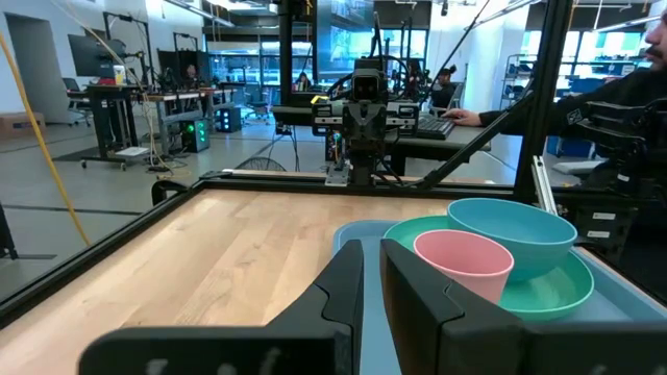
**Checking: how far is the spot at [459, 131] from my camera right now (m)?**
About 1.234 m

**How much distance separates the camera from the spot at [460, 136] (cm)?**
About 115.0 cm

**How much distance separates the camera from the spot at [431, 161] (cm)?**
About 115.0 cm

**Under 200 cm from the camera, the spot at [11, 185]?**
No

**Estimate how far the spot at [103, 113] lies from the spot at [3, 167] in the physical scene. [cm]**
About 127.9 cm

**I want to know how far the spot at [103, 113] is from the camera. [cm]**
About 393.3 cm

